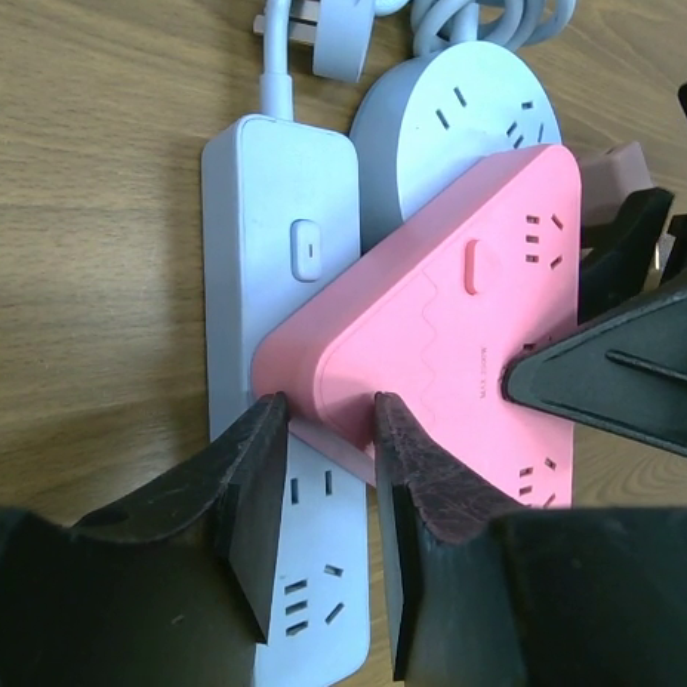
direction to move the white plug at 333,24 to reach the pink power strip at 471,283, left or right: right
In this photo, the way the pink power strip at 471,283 must go, left or right, to reach the white power strip at 280,179 is left.
In image terms, the vertical direction the pink power strip at 471,283 must move to reach the white power strip at 280,179 is up.
